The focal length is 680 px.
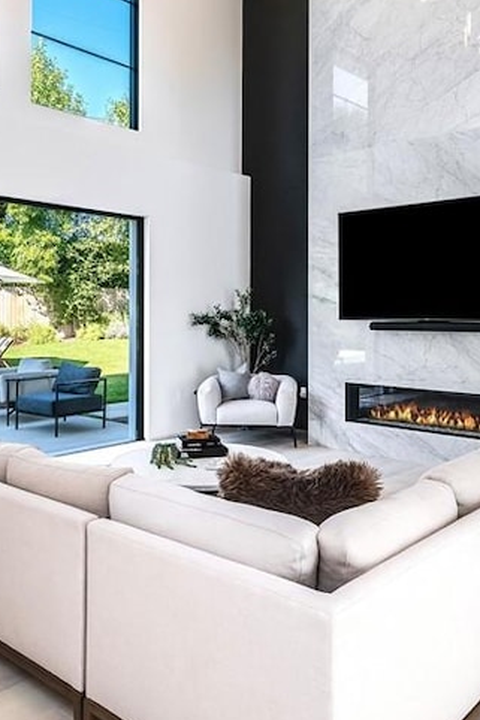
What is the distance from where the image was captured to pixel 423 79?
18.8ft

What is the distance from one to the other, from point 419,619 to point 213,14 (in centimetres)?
718

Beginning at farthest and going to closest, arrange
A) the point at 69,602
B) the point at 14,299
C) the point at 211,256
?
the point at 211,256 → the point at 14,299 → the point at 69,602

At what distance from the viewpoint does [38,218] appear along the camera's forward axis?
5895mm

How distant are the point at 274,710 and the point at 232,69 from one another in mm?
7270

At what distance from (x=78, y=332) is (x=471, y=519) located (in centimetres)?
497

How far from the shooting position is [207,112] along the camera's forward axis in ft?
23.9

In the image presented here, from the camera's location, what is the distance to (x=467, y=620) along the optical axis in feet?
6.54

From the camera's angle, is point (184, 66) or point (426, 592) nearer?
point (426, 592)

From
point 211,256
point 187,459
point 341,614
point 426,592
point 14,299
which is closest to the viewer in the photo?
point 341,614

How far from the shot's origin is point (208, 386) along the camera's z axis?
672cm

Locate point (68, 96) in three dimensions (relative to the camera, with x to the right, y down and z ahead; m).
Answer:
(-1.58, -2.43, 6.05)

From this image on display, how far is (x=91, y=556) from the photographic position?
205 cm

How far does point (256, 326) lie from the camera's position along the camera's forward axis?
23.8 ft

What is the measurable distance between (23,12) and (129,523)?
16.6 ft

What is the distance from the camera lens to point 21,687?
2500 millimetres

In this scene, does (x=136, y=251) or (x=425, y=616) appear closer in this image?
(x=425, y=616)

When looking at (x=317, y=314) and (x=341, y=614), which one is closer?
(x=341, y=614)

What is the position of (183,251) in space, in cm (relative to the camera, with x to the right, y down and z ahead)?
(-59, -115, 703)

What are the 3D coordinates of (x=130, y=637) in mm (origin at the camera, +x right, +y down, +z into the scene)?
(-301, 754, 1954)

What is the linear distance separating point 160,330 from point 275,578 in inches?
211

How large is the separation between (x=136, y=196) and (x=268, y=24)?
2758mm

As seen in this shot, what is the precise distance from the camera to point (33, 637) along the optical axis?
2327 mm
